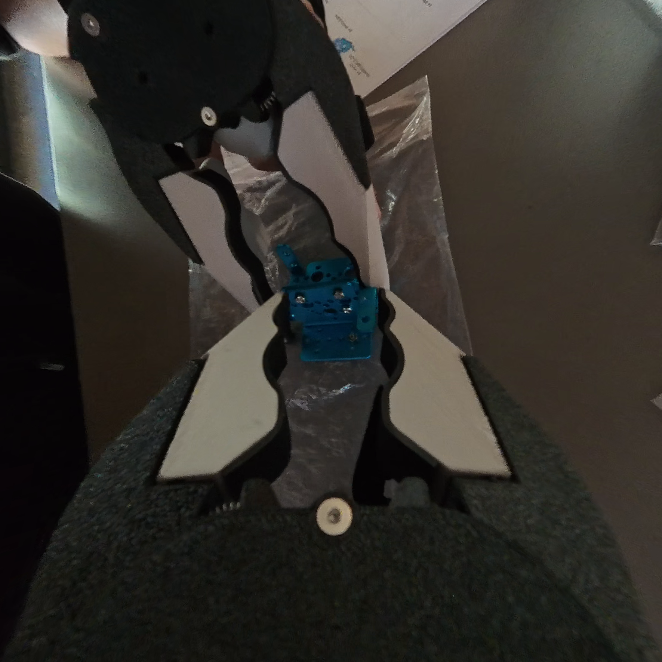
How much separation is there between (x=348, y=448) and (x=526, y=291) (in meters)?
0.127

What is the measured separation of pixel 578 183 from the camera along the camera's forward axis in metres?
0.155

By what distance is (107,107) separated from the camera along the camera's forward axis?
0.115 m

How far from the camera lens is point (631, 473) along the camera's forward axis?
0.133m

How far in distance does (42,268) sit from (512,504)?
330mm

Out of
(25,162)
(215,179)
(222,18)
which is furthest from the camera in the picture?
(25,162)

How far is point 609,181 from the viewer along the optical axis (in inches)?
5.96

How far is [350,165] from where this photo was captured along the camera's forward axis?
0.119 m

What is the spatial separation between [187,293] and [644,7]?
32.0 cm

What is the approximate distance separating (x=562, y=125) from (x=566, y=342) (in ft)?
0.400

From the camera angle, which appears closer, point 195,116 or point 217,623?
point 217,623

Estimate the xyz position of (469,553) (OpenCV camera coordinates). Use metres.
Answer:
(0.022, 0.035, 0.047)

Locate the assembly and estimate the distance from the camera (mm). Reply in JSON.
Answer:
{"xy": [328, 339], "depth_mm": 170}

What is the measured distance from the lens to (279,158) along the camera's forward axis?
0.395 ft

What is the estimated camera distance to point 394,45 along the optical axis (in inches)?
7.79

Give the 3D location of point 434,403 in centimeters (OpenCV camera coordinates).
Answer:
(2.7, 1.8, 7.7)

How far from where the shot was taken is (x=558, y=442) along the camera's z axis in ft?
0.467

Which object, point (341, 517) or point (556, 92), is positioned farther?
point (556, 92)
